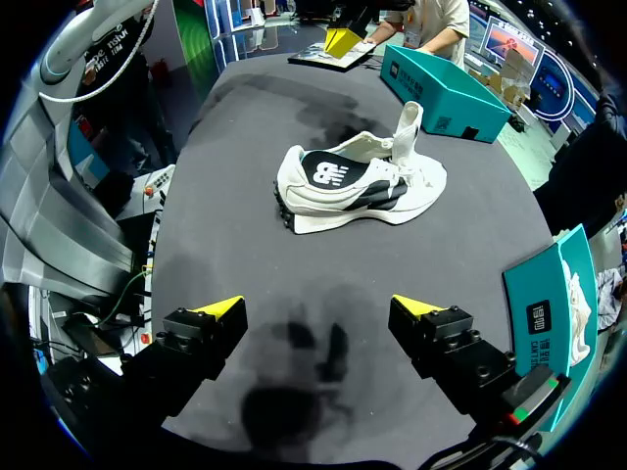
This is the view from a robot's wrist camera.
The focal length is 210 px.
(1) How far does the spot at pixel column 433, row 261 lie from the point of view of this shot?
Solution: Around 288 millimetres.
(2) Check whether the distance from the camera to the spot at pixel column 256, row 368 is below 500 millimetres. True or false?
Solution: True.
(3) How far does the spot at pixel column 179, row 78 sit from the spot at pixel column 433, row 261?
Solution: Around 4376 millimetres.
